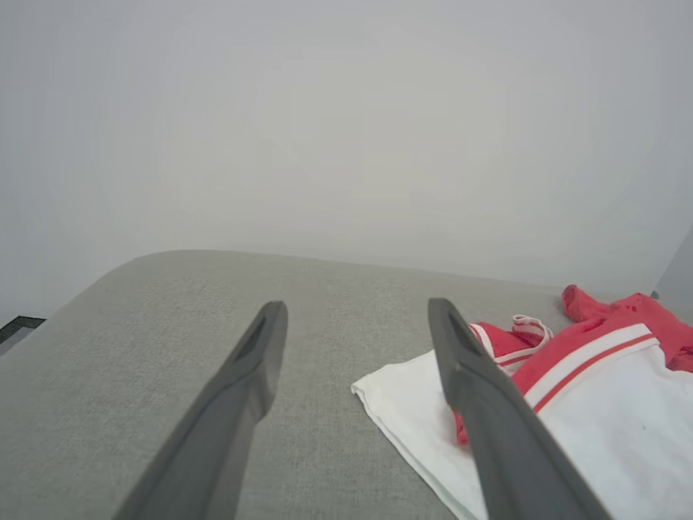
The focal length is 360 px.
Which one is farther, camera-wise: the garment near [611, 390] or the spot at [518, 38]? the spot at [518, 38]
Compute the depth of the spot at [239, 222] in camera coordinates. Report lengths in m. 0.657 metres
Which has more distance from the camera: the spot at [413, 199] or the spot at [321, 432]? the spot at [413, 199]
Which of the spot at [666, 459] and the spot at [111, 131] is at the greater distance from the camera? the spot at [111, 131]
At what distance from the camera does the spot at [681, 367] appear in m? 0.245 metres
What's the spatial distance between the garment near [611, 390] and the spot at [111, 131] in m? 0.731 metres
